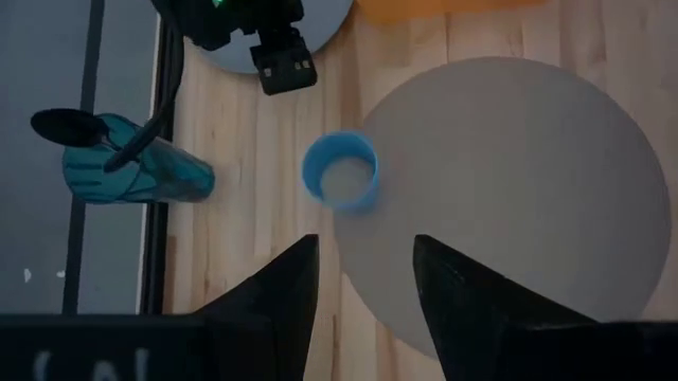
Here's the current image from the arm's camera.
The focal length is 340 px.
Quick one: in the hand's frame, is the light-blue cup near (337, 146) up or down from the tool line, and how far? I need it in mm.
33 mm down
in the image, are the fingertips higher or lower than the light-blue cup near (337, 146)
lower
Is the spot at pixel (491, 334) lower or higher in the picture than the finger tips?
lower
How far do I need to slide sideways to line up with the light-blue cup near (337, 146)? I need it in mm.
16 mm left
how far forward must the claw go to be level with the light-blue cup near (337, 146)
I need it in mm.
317 mm
